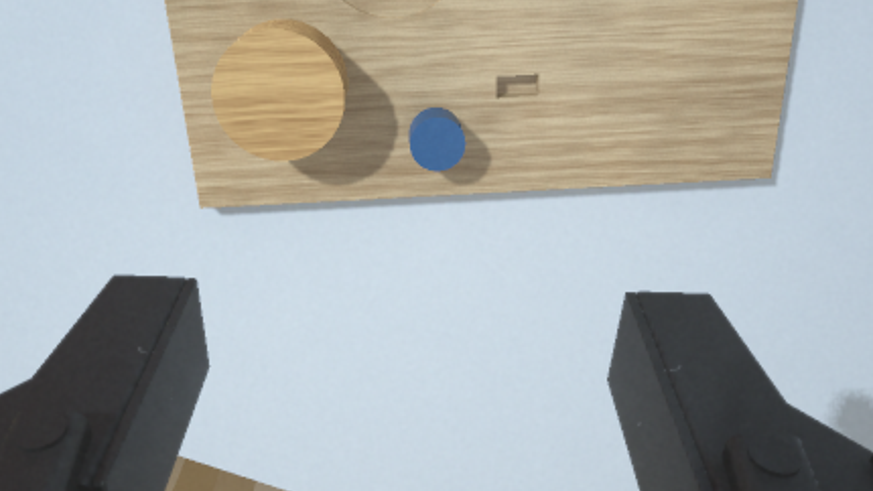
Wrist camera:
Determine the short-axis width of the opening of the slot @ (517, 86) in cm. 0.7
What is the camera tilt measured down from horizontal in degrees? 66
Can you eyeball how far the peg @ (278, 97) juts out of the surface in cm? 2.3
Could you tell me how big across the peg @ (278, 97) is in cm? 4.2
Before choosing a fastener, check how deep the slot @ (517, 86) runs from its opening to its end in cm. 0.6
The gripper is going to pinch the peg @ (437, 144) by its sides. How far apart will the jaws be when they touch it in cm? 1.9
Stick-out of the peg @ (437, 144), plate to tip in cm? 1.4
